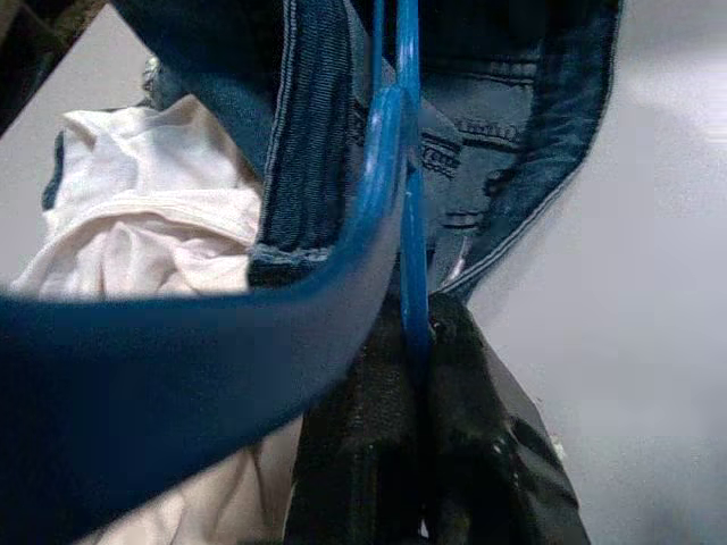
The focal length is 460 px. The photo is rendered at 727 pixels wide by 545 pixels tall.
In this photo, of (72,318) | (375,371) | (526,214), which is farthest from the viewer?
(526,214)

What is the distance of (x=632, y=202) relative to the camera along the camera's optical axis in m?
0.169

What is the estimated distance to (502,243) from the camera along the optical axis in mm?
182

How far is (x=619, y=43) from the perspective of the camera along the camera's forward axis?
0.197 metres

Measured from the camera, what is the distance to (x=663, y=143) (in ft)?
0.568

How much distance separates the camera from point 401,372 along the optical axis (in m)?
0.066

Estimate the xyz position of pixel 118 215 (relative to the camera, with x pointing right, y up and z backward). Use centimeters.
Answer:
(-10.0, 2.3, -18.7)

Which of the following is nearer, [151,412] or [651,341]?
[151,412]

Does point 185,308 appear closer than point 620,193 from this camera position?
Yes

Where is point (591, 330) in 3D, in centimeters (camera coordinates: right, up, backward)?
(7.5, -1.9, -15.5)

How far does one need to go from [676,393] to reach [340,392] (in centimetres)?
12.4

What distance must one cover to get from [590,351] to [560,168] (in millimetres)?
76

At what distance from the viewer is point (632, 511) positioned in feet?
0.430

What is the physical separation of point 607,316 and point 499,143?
0.087 m

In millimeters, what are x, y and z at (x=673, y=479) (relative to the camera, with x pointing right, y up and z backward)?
(87, -58, -131)

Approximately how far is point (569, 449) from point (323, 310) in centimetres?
11.7

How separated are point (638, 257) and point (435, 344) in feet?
0.402

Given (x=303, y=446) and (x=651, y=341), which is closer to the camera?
(x=303, y=446)

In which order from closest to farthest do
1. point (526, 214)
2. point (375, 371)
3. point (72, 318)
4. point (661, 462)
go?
point (72, 318) < point (375, 371) < point (661, 462) < point (526, 214)

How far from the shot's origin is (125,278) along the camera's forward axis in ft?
0.600

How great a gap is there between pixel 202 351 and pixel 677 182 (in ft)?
0.582

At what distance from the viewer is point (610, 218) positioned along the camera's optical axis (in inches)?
6.65

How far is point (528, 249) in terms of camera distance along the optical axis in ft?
0.574
